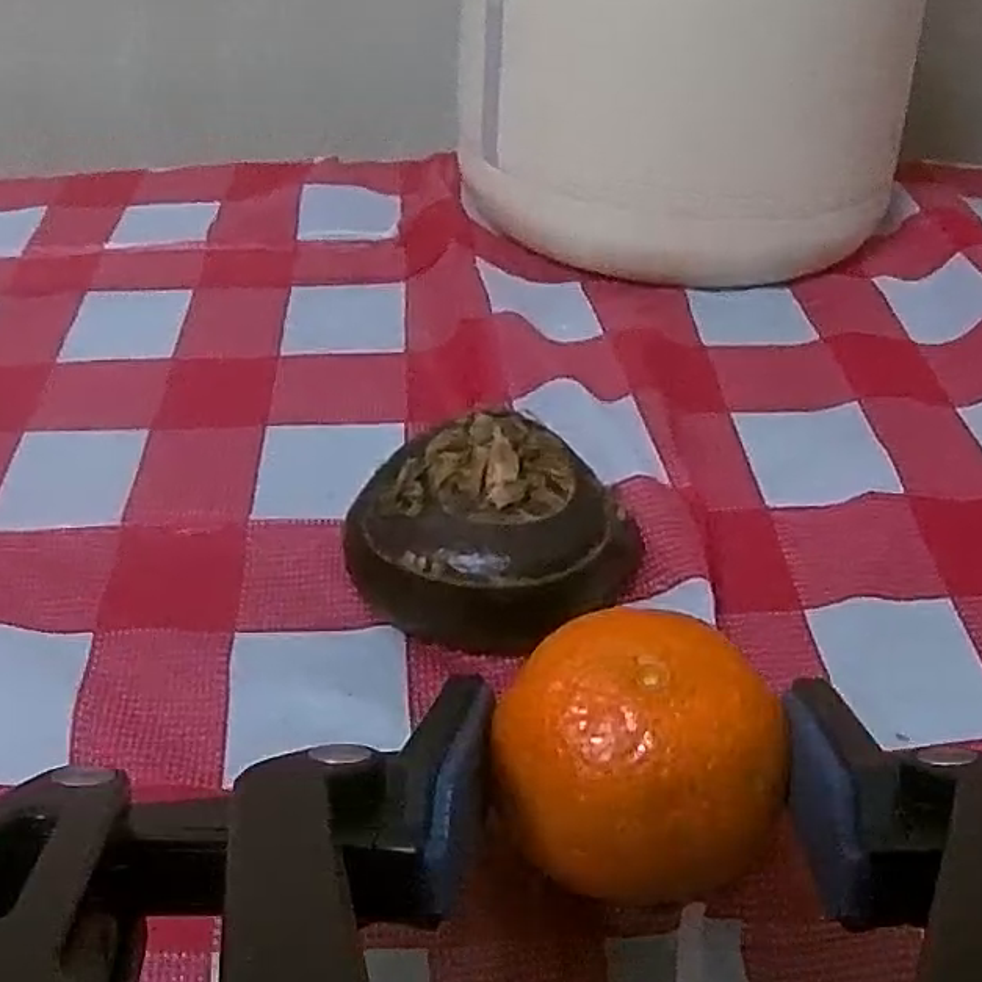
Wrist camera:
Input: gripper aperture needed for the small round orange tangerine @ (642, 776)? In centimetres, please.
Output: about 3.3 cm
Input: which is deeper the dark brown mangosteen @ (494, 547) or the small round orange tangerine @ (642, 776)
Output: the dark brown mangosteen
